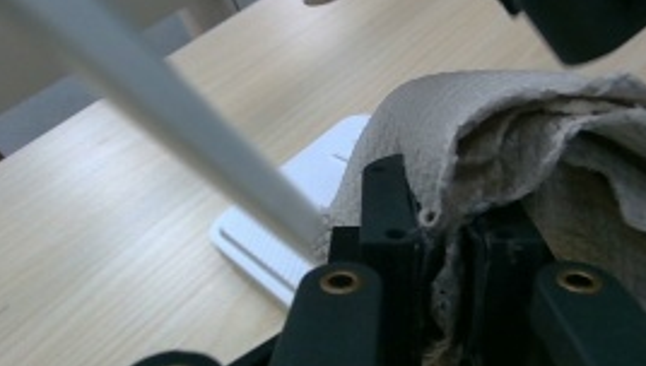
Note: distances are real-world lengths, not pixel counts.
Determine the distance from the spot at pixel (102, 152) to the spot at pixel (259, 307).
24.0 cm

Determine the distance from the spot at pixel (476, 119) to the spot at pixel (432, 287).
2.8 cm

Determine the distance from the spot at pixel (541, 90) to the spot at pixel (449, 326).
4.1 cm

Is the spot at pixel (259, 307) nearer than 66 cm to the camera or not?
yes

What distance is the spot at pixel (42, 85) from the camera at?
154.5 cm

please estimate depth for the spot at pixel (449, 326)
8.3 cm

